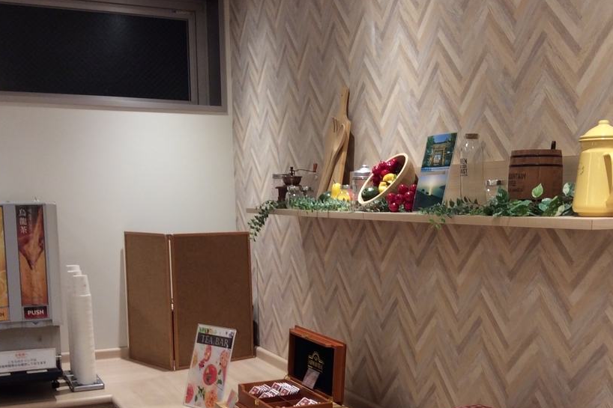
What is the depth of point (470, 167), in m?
2.173
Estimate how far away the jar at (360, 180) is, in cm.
270.9
